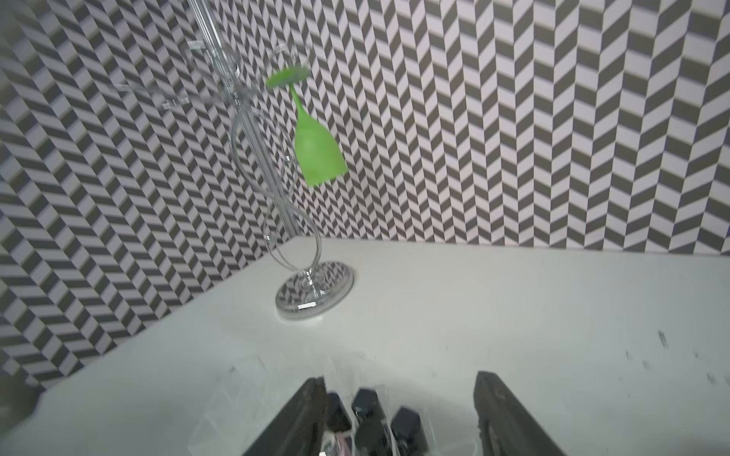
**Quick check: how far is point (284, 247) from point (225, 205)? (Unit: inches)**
7 inches.

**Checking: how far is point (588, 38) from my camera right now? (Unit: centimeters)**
32 centimeters.

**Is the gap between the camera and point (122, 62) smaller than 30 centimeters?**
No.

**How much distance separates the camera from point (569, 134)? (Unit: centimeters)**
37 centimeters.

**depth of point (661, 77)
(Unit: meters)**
0.30 meters.

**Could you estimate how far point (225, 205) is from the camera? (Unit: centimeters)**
68 centimeters.

